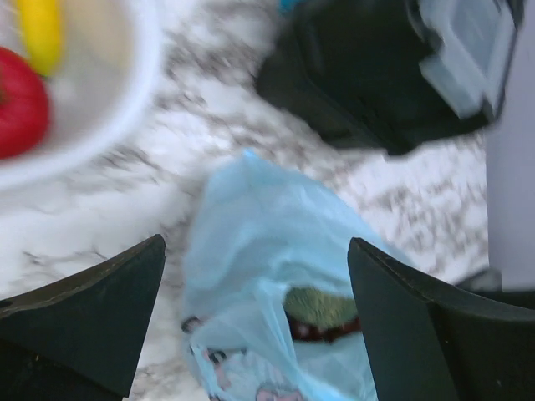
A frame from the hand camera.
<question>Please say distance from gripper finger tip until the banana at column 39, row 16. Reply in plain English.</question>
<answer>25.2 cm, roughly.</answer>
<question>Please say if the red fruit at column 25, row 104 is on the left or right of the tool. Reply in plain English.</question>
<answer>For the red fruit at column 25, row 104, it's left.</answer>
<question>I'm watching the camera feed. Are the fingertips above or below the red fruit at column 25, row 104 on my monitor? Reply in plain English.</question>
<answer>In the 2D image, the fingertips are below the red fruit at column 25, row 104.</answer>
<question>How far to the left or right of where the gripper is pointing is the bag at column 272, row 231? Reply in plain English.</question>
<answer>It comes to 0.8 cm to the right.</answer>
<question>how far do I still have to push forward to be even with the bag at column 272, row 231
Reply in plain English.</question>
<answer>The bag at column 272, row 231 is 7.4 cm ahead.</answer>
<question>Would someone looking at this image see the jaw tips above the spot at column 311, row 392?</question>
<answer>Yes.</answer>
